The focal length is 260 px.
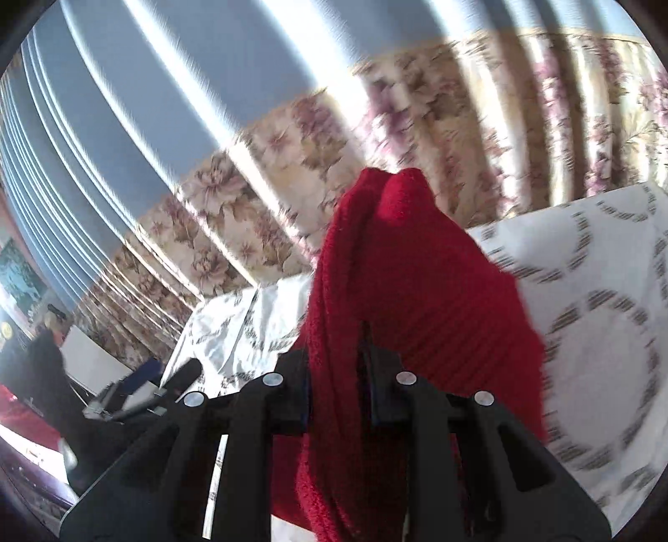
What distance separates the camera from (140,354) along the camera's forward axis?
51.54 inches

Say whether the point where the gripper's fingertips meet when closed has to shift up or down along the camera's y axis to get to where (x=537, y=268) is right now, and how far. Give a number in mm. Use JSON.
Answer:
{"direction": "up", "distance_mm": 34}

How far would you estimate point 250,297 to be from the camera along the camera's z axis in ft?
1.567

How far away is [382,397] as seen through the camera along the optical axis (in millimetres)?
73

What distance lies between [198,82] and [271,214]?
391mm

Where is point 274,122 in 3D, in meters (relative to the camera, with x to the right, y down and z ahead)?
(-0.106, -0.257, 0.396)

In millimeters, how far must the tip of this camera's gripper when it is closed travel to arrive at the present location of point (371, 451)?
65

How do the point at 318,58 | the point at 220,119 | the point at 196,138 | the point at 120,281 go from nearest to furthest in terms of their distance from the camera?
the point at 318,58, the point at 220,119, the point at 196,138, the point at 120,281

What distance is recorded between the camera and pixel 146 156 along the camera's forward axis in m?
0.452

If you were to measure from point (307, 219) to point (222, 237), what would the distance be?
255mm

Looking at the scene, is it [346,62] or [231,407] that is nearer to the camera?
[231,407]

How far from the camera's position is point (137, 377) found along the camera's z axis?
19.6 cm

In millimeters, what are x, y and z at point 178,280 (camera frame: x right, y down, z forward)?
(-547, 47, 782)

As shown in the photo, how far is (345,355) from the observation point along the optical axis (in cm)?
9.6

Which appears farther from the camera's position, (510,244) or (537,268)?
(510,244)

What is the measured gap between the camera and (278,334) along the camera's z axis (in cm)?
36.9

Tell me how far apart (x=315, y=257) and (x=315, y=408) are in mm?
489

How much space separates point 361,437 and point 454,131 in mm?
521

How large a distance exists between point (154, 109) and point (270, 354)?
0.572m

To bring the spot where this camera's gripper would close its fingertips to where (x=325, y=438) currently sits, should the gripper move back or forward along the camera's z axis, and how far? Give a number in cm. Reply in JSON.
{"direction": "back", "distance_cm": 5.6}

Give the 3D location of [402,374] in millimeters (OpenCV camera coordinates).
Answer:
(23, 36, 80)

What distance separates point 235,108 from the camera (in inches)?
13.88

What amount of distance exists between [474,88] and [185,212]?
0.767 metres

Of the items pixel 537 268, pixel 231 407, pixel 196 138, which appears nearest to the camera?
pixel 231 407

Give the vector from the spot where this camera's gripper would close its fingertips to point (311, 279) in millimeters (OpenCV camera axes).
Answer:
(-38, -16, 278)

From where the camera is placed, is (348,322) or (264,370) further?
(264,370)

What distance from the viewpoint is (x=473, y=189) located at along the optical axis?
0.495 m
